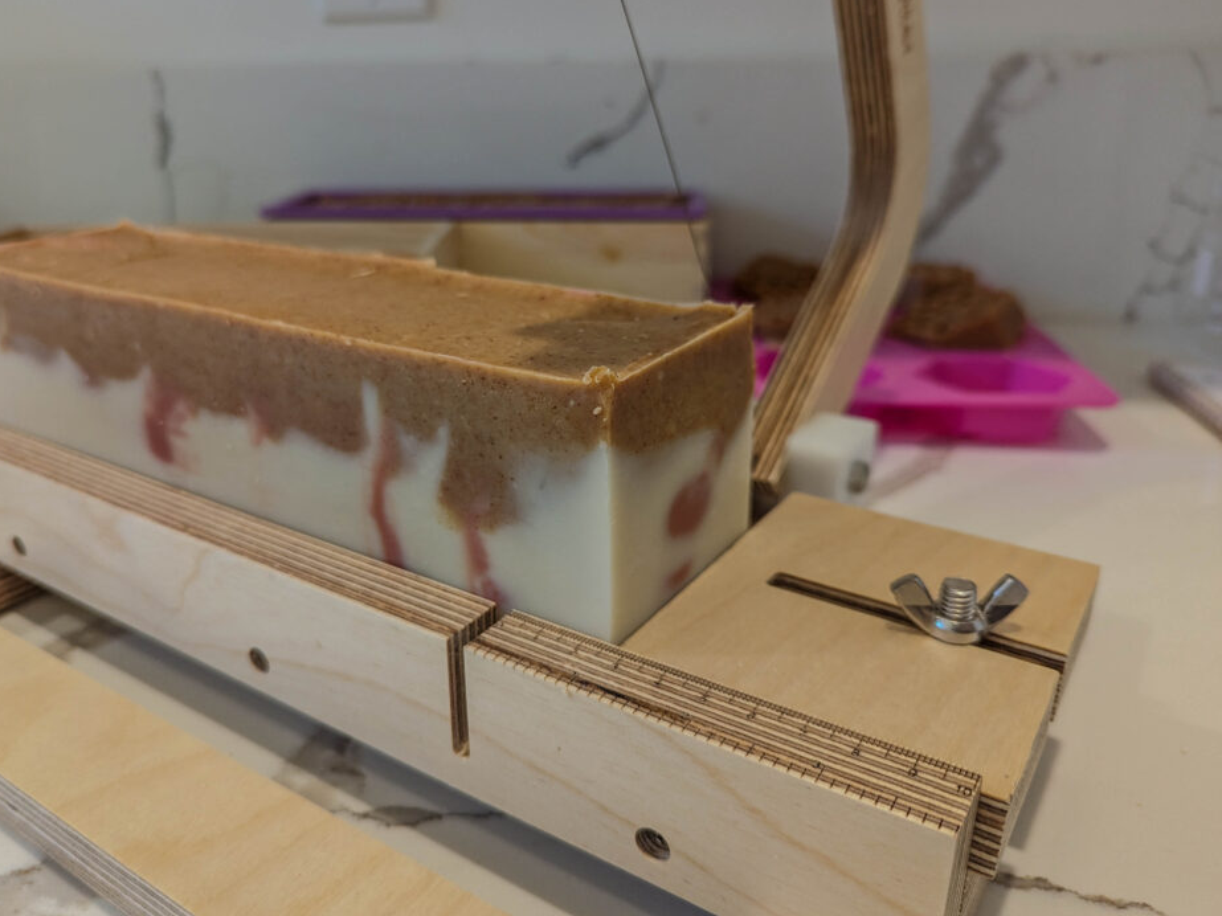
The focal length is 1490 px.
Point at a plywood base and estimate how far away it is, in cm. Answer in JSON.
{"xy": [520, 695], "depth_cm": 38.4}
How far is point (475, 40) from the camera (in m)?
0.796
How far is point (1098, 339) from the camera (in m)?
0.747
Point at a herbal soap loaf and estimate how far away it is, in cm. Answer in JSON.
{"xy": [380, 401], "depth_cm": 41.3}
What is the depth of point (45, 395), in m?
0.509
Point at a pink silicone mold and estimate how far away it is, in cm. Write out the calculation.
Pixel: (968, 388)
Edges: (759, 383), (1116, 393)
Span in pixels = sqrt((1116 - 759)^2 + (393 - 383)^2) = 357 px
Real span ≈ 15.8 cm
Distance = focal length * real span / span in pixels = 1490 * 15.8 / 357 = 65.9 cm
